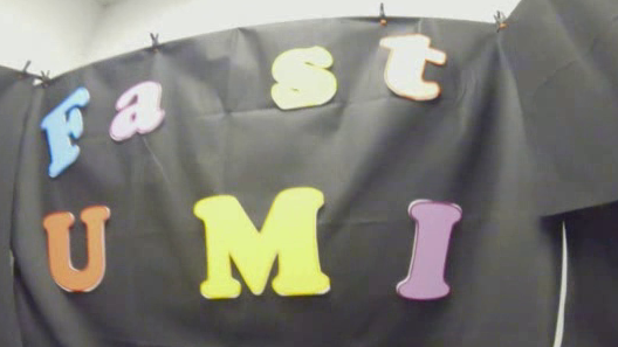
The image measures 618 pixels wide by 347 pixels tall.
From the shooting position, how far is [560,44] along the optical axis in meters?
0.664

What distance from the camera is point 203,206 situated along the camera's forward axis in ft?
3.338

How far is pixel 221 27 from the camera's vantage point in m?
1.208

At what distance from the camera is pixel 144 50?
4.085 ft

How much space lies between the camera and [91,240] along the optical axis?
3.536ft

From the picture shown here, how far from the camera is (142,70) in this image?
1.214 metres

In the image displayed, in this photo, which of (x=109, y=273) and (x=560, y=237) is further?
(x=109, y=273)

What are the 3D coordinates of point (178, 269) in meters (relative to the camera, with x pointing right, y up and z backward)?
(-0.373, -0.290, -0.988)

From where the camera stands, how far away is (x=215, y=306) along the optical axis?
945 millimetres

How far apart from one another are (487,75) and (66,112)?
4.746 ft

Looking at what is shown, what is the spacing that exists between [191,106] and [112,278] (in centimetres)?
64.9

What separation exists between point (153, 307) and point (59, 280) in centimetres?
44.4

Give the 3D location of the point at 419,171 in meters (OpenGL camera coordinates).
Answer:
(0.277, 0.015, -0.934)

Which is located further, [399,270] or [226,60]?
[226,60]

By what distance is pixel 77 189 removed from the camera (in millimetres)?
1134

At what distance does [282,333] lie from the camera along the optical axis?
0.891 metres

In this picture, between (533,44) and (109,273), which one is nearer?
(533,44)

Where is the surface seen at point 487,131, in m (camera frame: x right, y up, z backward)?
(0.463, 0.154, -0.928)

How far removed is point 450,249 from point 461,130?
360 mm

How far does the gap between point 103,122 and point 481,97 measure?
119.1cm

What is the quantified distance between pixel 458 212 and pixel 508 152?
0.765 feet
